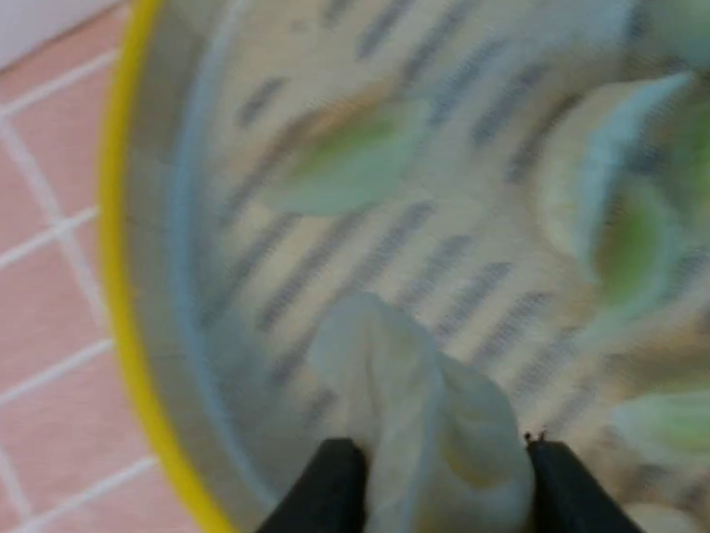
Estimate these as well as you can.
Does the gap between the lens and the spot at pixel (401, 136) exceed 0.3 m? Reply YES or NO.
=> NO
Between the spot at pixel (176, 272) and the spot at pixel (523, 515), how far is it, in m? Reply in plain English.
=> About 0.143 m, straight-line.
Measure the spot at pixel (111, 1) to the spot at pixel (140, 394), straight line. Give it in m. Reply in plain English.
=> That's roughly 0.131 m.
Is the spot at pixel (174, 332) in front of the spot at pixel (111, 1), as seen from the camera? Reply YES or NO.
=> YES
